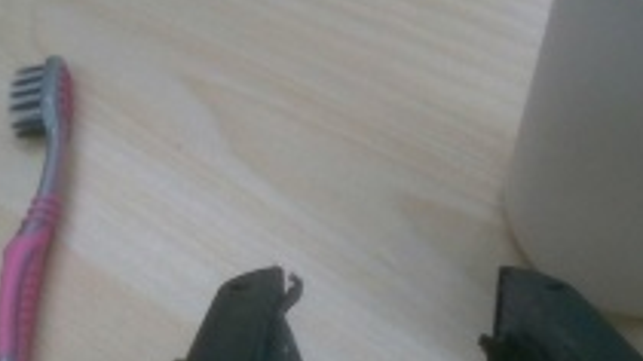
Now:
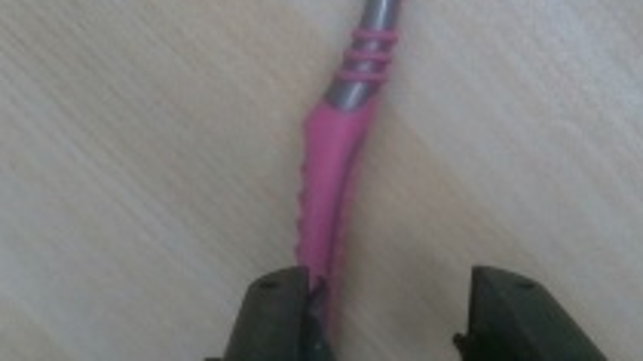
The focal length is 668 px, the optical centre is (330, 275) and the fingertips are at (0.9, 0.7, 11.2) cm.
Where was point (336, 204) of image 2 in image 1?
[20, 286]
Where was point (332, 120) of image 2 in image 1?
[20, 247]
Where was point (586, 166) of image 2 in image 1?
[186, 249]
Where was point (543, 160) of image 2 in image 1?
[160, 252]
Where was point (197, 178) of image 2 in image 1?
out of view
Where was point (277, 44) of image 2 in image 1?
out of view
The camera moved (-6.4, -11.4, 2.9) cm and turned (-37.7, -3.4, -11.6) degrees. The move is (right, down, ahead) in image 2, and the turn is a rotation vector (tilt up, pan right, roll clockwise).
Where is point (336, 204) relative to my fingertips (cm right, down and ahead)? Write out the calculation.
Same point in image 1: (20, 286)
Lens distortion: small
Corrected for the turn = (20, 286) rotated by (37.7, 3.4, 11.6) degrees = (46, -299)
Disparity in y = -299 − 204 = -503 px
Pixels from centre = -299 − 275 = -574 px
Depth = (focal length × move down − pixels from centre × move ahead) / disparity = (668 × (-11.4) − (-574) × 2.9) / (-503) = (-7615.2 − (-1664.6)) / (-503) = -5950.6 / (-503) = 11.8 cm
Right of the camera = (x − centre x) × depth / focal length = (336 − 330) × 11.8 / 668 = 0.1 cm
Down from the camera = (y − centre y) × depth / focal length = (204 − 275) × 11.8 / 668 = -1.3 cm
Offset = (right, down, depth) − fingertips = (0.1, -1.3, 11.8) − (0.9, 0.7, 11.2) = (-0.8, -2.0, 0.6) cm
If I closed now, would that point be between the fingertips? maybe
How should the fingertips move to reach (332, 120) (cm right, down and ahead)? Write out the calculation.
Same point in image 1: (20, 247)
Lens distortion: small
Corrected for the turn = (20, 247) rotated by (37.7, 3.4, 11.6) degrees = (41, -365)
Disparity in y = -365 − 120 = -485 px
Pixels from centre = -365 − 275 = -640 px
Depth = (focal length × move down − pixels from centre × move ahead) / disparity = (668 × (-11.4) − (-640) × 2.9) / (-485) = (-7615.2 − (-1856)) / (-485) = -5759.2 / (-485) = 11.9 cm
Right of the camera = (x − centre x) × depth / focal length = (332 − 330) × 11.9 / 668 = 0.0 cm
Down from the camera = (y − centre y) × depth / focal length = (120 − 275) × 11.9 / 668 = -2.8 cm
Offset = (right, down, depth) − fingertips = (0.0, -2.8, 11.9) − (0.9, 0.7, 11.2) = (-0.9, -3.5, 0.7) cm
If I closed now, would that point be between the fingertips? no
